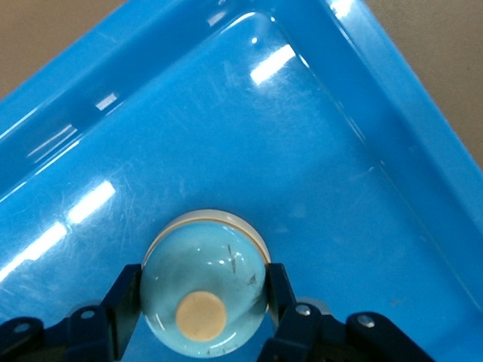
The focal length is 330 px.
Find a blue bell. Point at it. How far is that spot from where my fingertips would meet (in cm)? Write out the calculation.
Where the fingertips would meet: pixel (203, 278), depth: about 16.4 cm
Blue bell: pixel (205, 284), depth: about 12.6 cm
Ahead = object depth - fingertip depth = 12.6 - 16.4 = -3.8 cm
Right of the fingertips: about 0.3 cm
Down from the fingertips: about -1.1 cm
Straight-line distance = sqrt(ahead^2 + right^2 + down^2) = sqrt((-3.8)^2 + 0.3^2 + (-1.1)^2) = 4.0 cm
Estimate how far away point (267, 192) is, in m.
0.168
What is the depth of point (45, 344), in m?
0.104
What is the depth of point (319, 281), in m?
0.170
